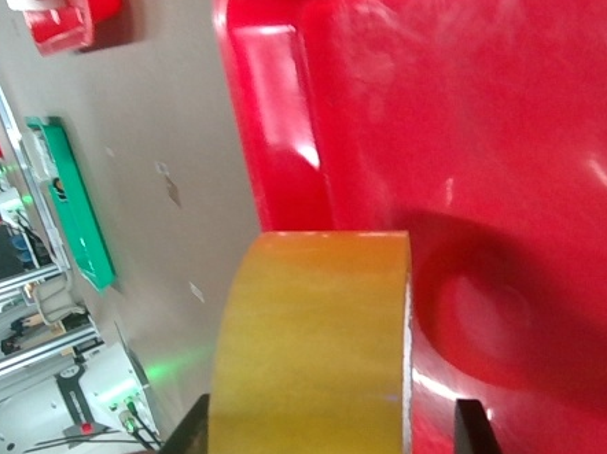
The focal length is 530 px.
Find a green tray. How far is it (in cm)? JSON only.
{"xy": [77, 218], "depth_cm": 91.1}
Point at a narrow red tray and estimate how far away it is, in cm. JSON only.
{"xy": [559, 88], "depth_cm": 14.5}
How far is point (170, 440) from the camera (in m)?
0.128
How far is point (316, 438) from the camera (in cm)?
12.9
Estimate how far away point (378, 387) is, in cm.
13.1
